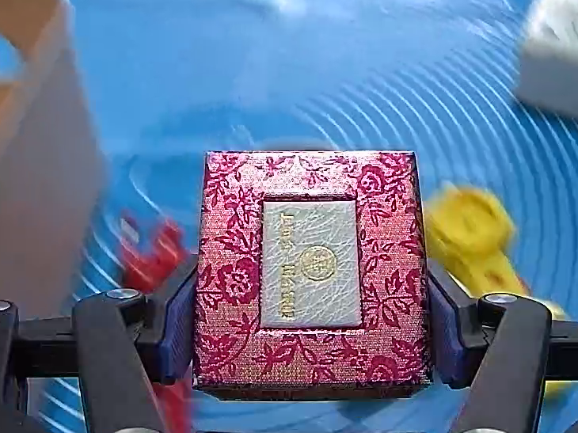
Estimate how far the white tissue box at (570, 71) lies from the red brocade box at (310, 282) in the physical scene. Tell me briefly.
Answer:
Looks like 0.278 m.
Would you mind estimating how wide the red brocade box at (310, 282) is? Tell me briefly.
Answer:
0.046 m, roughly.
